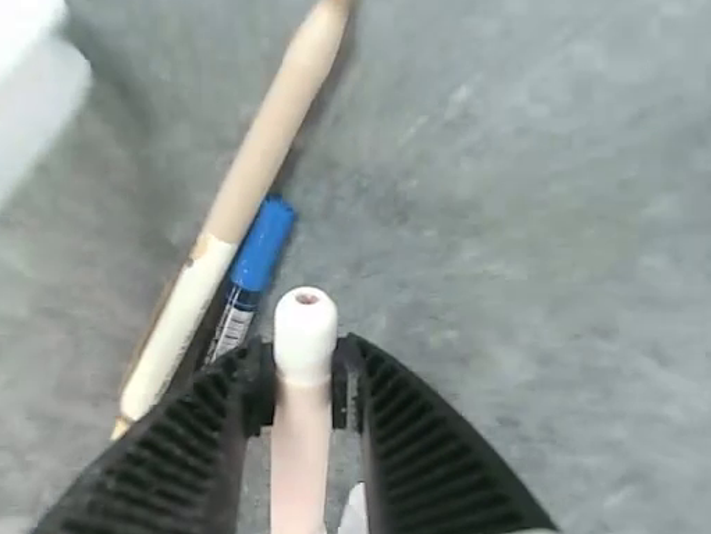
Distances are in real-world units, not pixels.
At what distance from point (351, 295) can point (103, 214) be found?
0.07 metres

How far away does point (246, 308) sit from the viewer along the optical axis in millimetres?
179

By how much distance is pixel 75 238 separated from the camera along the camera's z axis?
17.7 cm

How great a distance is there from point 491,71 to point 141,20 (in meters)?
0.09

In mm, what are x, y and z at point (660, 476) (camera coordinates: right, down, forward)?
(95, 65, 198)

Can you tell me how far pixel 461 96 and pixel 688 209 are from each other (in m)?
0.07

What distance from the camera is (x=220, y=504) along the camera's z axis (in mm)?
93

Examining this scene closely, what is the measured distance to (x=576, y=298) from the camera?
7.02 inches

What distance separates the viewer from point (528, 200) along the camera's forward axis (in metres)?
0.17

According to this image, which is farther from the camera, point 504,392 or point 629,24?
point 504,392

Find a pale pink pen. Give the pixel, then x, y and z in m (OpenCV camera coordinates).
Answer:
(304,323), at (-0.010, 0.011, 0.123)

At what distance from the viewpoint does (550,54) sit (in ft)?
0.51

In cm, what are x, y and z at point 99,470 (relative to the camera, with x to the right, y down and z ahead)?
(-3.7, 3.0, 9.1)

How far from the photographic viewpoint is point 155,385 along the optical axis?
0.19 meters

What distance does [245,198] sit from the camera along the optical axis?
0.17 meters

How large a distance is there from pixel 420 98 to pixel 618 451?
12.3 cm
